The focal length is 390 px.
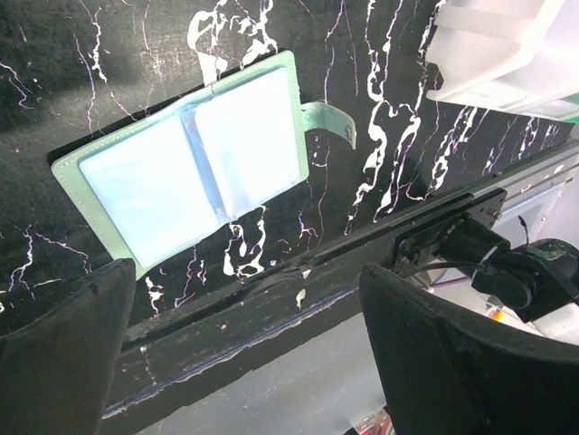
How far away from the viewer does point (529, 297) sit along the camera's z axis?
0.416 metres

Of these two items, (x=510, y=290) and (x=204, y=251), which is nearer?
(x=204, y=251)

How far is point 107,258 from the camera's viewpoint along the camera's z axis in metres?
0.252

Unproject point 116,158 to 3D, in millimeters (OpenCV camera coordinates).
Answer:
(-98, -33, 212)

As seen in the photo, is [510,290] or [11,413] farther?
[510,290]

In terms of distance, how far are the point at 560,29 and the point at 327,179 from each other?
0.223 metres

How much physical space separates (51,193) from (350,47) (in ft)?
0.709

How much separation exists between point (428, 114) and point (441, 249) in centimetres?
20.3

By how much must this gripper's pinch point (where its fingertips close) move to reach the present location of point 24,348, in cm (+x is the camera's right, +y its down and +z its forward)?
(-3.6, 0.7, -7.6)

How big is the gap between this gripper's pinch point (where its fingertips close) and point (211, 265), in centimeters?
17.3

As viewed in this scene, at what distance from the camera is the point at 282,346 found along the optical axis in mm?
446

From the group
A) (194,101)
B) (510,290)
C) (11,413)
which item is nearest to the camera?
(11,413)

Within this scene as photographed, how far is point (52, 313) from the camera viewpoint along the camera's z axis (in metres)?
0.085

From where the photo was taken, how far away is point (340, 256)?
418 millimetres

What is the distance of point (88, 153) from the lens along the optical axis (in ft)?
0.668

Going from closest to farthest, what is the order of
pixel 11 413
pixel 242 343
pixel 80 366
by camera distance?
pixel 11 413, pixel 80 366, pixel 242 343

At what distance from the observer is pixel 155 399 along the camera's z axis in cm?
36.3

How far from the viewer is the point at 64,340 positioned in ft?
0.292

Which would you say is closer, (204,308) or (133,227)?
(133,227)

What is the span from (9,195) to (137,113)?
0.268 ft

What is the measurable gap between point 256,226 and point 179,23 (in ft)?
0.535

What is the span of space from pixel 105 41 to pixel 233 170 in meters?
0.108

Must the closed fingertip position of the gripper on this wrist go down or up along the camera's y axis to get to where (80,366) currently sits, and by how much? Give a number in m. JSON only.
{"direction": "down", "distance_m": 0.020}

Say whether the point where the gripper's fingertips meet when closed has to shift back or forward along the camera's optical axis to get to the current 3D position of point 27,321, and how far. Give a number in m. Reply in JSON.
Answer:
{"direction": "back", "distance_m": 0.068}

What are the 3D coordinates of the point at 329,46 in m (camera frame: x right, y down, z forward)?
(0.026, -0.114, 0.266)

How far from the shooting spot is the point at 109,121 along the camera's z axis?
20.7 centimetres

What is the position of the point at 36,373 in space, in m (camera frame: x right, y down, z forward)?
(-0.053, 0.033, 0.077)
